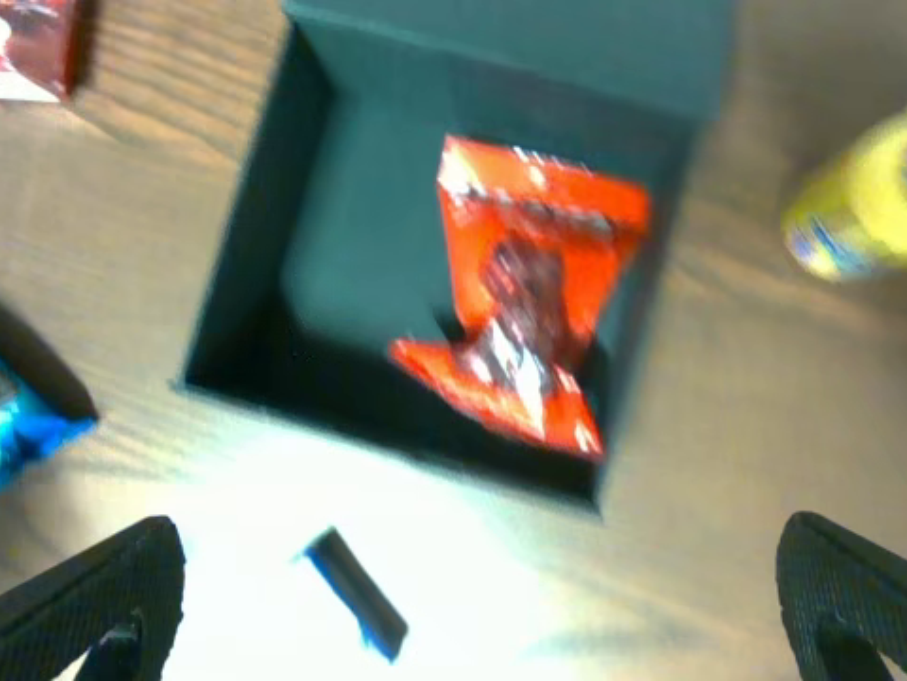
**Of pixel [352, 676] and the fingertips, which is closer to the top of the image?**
The fingertips

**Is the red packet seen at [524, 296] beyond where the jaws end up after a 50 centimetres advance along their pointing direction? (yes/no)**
No

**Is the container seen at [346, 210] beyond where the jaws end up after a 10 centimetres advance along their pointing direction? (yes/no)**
Yes

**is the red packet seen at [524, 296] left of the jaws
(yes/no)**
No

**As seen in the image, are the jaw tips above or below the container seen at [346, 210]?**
Below

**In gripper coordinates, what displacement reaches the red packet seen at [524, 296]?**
2.3 centimetres right, 3.2 centimetres down and 20.2 centimetres forward

